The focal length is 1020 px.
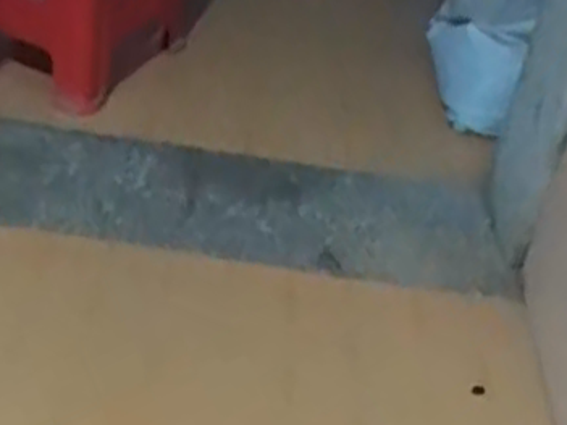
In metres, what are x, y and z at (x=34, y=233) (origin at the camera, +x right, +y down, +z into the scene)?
(-0.328, 0.028, 1.320)

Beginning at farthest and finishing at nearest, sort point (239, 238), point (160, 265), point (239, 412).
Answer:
point (239, 238), point (160, 265), point (239, 412)

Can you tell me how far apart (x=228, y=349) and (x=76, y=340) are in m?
0.179

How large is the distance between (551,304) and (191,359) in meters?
0.486

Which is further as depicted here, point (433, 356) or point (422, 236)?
point (422, 236)

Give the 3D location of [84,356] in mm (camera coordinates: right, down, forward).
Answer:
(-230, 167, 1170)

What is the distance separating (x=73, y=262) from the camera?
4.191 ft

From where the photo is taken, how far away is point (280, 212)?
4.914 feet

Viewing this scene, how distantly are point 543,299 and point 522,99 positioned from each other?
29.4cm

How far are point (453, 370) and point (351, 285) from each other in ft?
0.603

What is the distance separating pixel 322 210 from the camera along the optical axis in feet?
4.925

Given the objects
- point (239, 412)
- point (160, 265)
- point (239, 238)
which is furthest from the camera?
point (239, 238)

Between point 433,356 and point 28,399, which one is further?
point 433,356

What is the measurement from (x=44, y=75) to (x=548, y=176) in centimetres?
79.4

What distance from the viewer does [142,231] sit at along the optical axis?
1.420m

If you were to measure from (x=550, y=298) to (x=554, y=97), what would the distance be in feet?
0.854

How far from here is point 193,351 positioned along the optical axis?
3.926 feet

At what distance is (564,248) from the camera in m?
1.354

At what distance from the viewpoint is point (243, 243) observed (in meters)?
1.470

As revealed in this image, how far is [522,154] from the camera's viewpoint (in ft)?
4.770

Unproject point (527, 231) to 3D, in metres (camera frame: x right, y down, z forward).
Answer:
(0.336, 0.026, 1.440)

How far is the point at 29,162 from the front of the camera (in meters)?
1.431

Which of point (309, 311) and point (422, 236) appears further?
point (422, 236)
